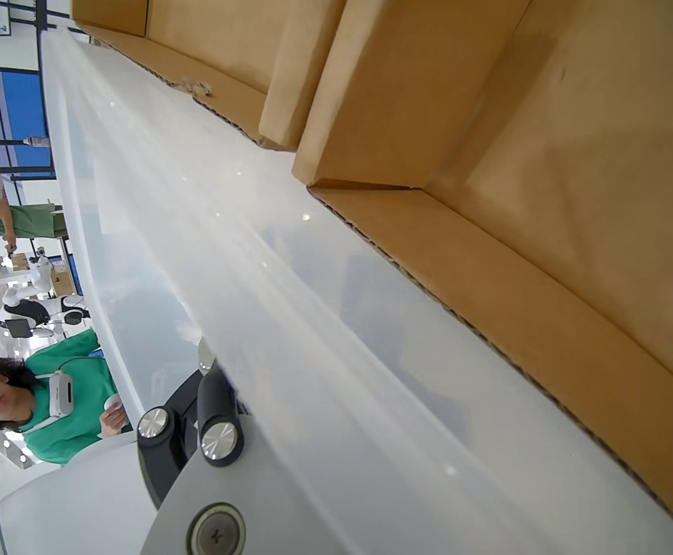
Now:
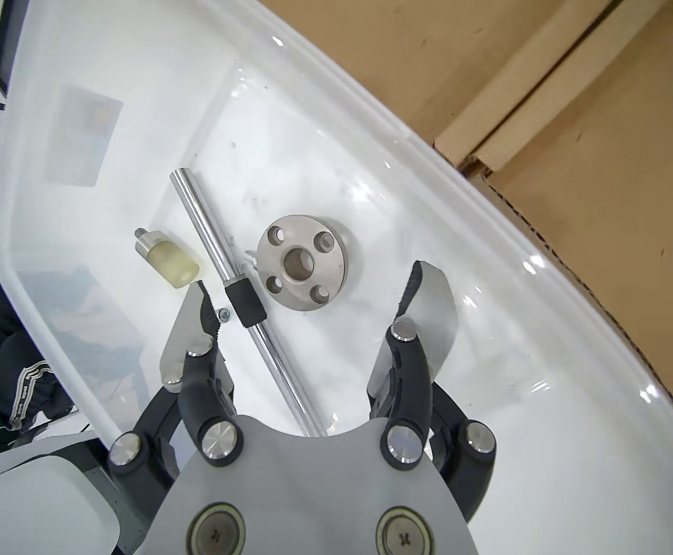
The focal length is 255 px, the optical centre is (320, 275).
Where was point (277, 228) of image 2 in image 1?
moved
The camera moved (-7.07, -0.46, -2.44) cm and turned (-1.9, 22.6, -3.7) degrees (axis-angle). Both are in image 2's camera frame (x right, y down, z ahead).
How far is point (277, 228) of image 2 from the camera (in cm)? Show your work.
Same point in image 1: it moved, so can't triangulate
Depth by eye ~ 15.9 cm
